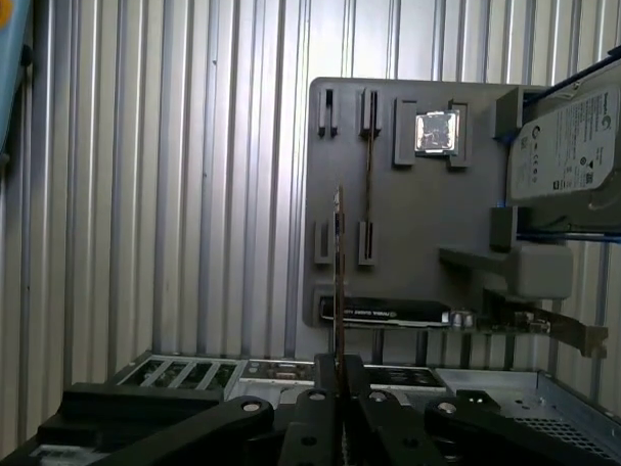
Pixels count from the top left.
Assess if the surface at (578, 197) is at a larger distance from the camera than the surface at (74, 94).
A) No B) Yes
A
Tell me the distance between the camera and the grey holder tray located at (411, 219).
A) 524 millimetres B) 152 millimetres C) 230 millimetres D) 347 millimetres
D
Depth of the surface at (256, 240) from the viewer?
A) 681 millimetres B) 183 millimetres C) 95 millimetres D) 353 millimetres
D
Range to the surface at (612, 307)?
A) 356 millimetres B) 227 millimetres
A
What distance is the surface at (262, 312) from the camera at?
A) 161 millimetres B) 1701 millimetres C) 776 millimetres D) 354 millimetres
D
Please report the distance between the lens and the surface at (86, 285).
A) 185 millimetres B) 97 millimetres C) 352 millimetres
C
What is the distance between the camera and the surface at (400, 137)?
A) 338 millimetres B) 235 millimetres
A
